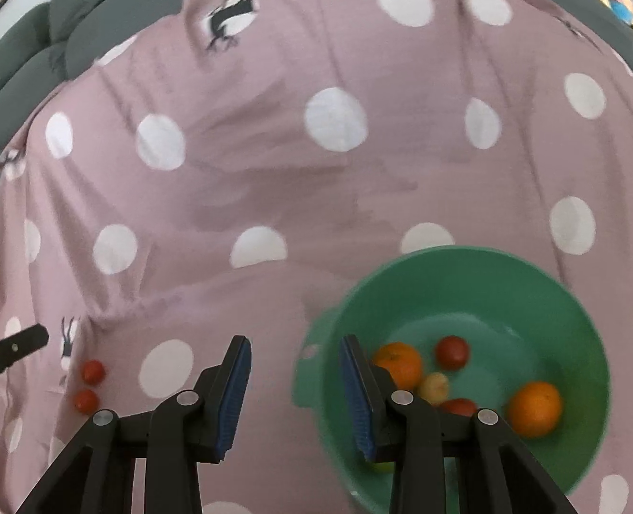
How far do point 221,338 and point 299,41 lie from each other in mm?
319

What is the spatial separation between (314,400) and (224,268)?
0.756ft

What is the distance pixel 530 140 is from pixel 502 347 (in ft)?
0.851

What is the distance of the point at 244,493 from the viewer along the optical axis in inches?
6.30

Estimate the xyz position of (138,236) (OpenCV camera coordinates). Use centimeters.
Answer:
(-23.4, -3.0, 33.7)

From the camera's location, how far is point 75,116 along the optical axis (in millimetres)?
262

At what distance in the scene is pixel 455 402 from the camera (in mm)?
172

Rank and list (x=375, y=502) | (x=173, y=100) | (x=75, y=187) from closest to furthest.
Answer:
(x=375, y=502), (x=173, y=100), (x=75, y=187)

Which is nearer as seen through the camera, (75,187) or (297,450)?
(297,450)

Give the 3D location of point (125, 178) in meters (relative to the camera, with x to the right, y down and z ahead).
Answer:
(-0.236, -0.102, 0.302)

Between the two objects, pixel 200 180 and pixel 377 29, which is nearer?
pixel 377 29

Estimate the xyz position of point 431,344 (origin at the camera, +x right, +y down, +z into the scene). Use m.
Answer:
(0.098, 0.074, 0.229)

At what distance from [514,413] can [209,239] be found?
14.46 inches

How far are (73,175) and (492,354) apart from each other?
0.532 metres

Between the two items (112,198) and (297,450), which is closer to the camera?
(297,450)

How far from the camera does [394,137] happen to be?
0.304 meters

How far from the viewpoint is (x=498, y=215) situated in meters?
0.310

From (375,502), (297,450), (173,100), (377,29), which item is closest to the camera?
(375,502)

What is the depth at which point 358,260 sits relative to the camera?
33.3cm

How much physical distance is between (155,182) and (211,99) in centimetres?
12.1

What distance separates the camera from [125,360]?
0.269m

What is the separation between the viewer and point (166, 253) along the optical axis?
0.337m

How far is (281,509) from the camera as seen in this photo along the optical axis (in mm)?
147
